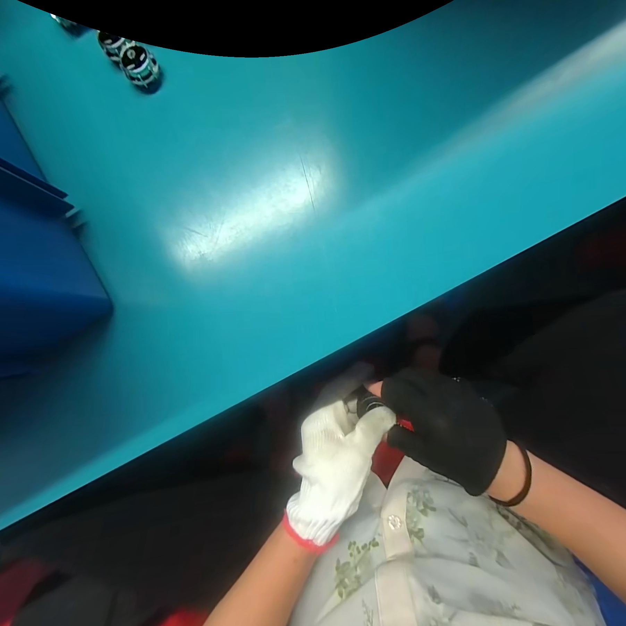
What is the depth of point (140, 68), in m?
0.198
